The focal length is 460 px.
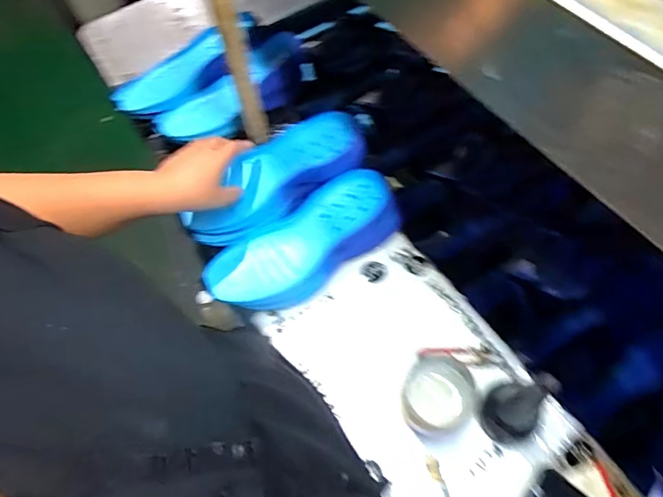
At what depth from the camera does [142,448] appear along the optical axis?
232 millimetres

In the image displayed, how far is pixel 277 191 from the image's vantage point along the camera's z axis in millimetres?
622

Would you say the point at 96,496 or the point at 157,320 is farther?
the point at 157,320

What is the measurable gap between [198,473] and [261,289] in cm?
34.1

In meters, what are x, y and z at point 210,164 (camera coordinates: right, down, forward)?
(-0.149, -0.103, 0.558)

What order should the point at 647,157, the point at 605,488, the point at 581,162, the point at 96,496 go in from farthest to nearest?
1. the point at 605,488
2. the point at 581,162
3. the point at 647,157
4. the point at 96,496

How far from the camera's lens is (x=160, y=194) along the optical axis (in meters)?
0.510

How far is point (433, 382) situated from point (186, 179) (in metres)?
0.373

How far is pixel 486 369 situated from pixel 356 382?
0.533 feet

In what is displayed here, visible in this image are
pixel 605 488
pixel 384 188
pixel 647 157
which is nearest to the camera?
pixel 647 157

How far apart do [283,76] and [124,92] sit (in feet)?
0.927

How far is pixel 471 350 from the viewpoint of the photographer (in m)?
0.571

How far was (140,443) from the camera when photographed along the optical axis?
23.3cm

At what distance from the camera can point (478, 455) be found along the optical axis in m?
0.521

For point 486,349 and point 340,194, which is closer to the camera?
point 486,349

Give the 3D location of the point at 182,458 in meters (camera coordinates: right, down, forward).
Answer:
(-0.080, 0.113, 0.244)

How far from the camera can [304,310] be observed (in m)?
0.607

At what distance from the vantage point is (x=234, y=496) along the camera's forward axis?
26.3 cm

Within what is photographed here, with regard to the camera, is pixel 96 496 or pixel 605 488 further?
pixel 605 488

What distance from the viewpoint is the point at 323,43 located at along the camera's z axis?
87.6 cm

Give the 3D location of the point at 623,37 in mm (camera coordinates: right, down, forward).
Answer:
(148, -107, 230)

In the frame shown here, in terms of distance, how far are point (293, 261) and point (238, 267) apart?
0.240 feet

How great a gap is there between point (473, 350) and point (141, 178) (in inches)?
17.52
